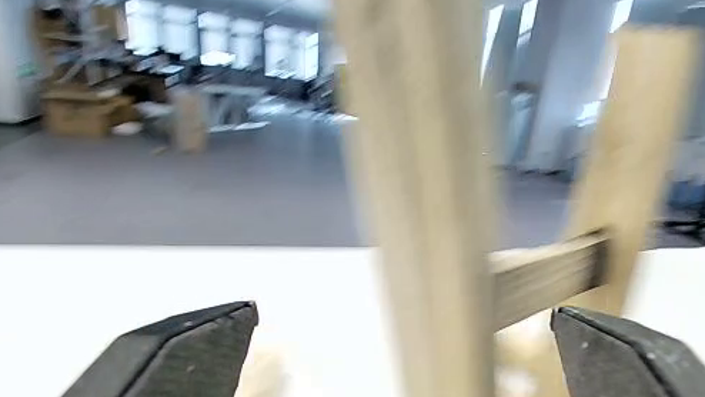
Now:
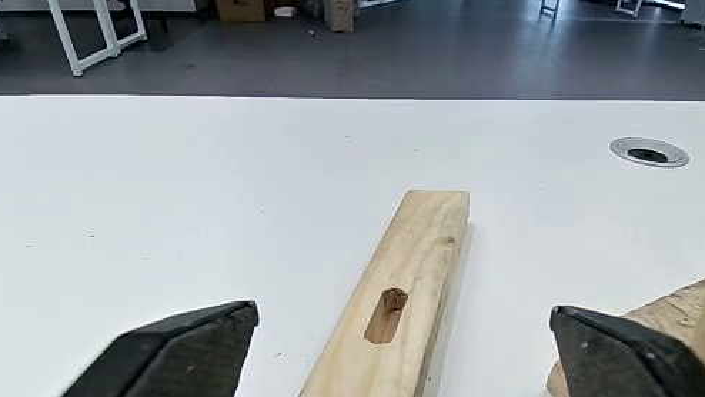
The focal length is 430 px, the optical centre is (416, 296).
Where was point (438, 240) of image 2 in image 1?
[252, 395]
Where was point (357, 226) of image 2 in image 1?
hidden
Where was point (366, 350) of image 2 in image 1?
out of view
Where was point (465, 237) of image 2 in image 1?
[283, 385]
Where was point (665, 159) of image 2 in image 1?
hidden
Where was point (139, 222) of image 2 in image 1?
out of view
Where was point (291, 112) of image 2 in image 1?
[119, 263]
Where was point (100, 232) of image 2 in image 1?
out of view
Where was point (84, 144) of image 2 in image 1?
out of view
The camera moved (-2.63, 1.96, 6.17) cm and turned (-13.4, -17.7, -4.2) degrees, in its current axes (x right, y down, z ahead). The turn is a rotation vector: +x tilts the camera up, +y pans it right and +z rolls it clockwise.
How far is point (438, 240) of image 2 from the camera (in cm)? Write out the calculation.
In image 1: (252, 395)
Lens distortion: small
Without the rotation = (252, 395) rotated by (13.4, 17.7, 4.2) degrees = (392, 283)
Disparity in x = 392 − 438 = -46 px
Pixels from centre = 392 − 416 = -24 px
Depth = (focal length × move right − pixels from centre × move ahead) / disparity = (430 × (-2.63) − (-24) × 6.17) / (-46) = (-1130.9 − (-148.08)) / (-46) = -982.82 / (-46) = 21.4 cm
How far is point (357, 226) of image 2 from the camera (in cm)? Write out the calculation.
In image 1: hidden, so can't triangulate
Depth ≈ 25.9 cm
